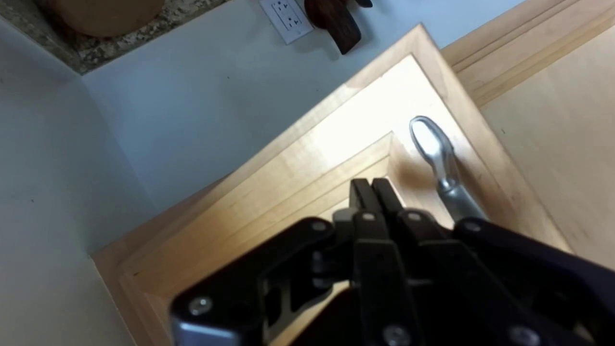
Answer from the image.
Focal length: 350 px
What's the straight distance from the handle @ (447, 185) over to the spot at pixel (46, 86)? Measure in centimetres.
Best guess: 60.1 centimetres.
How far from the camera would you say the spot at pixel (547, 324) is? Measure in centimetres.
I'd say 7.6 centimetres.
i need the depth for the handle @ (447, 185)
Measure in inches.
Close to 6.5 inches.
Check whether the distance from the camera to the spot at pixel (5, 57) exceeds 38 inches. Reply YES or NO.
NO.
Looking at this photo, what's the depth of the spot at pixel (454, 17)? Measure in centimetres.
Somewhere near 79.6 centimetres.
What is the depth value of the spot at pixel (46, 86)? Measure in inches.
About 21.0 inches from the camera.
